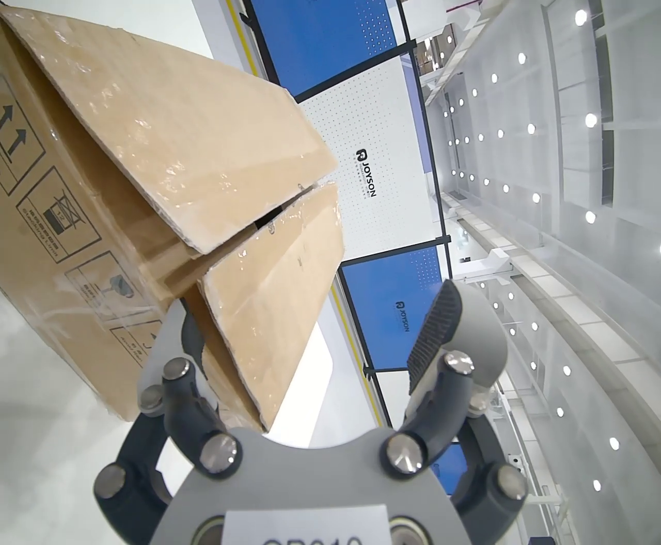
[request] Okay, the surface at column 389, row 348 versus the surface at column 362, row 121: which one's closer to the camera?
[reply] surface at column 362, row 121
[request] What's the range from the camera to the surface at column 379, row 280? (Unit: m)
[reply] 2.72
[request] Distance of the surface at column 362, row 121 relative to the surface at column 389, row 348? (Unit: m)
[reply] 2.48
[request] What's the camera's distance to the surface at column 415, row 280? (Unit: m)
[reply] 2.62
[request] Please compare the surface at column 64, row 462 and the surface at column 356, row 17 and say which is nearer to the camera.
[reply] surface at column 64, row 462
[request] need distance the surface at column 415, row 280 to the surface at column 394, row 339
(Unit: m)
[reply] 0.81
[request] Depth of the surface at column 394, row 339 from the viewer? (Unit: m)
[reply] 2.98
